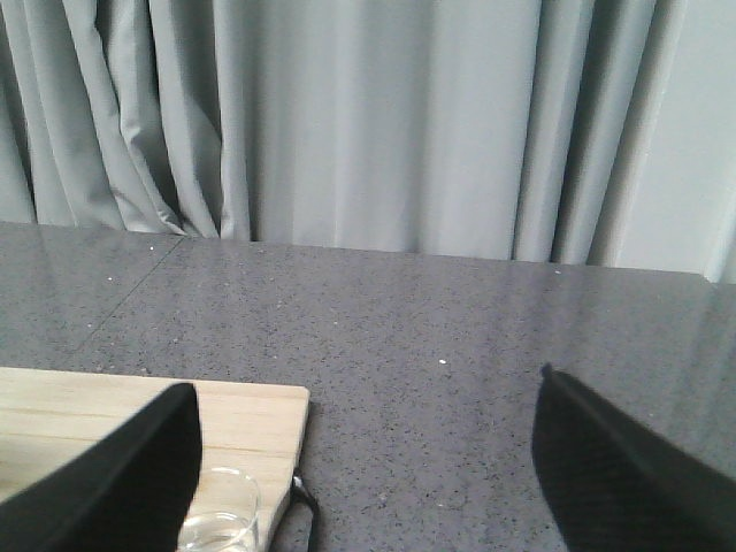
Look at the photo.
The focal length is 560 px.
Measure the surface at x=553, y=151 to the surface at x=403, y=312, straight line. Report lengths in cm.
roughly 26.7 cm

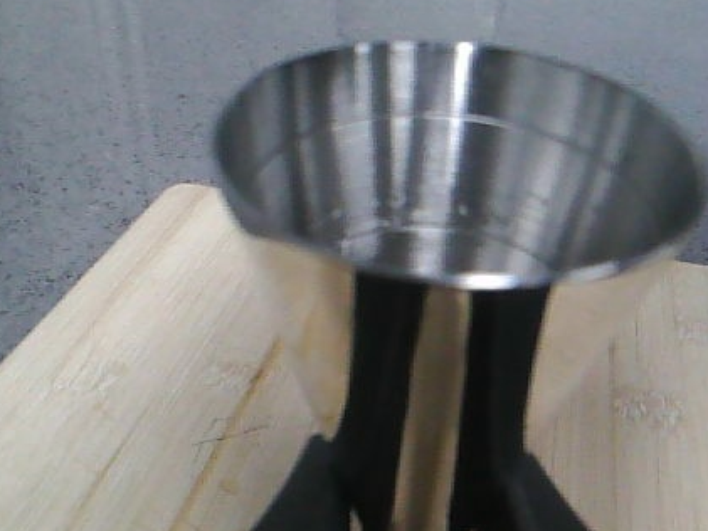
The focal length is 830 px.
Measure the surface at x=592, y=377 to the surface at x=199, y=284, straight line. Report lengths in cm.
roughly 13.3 cm

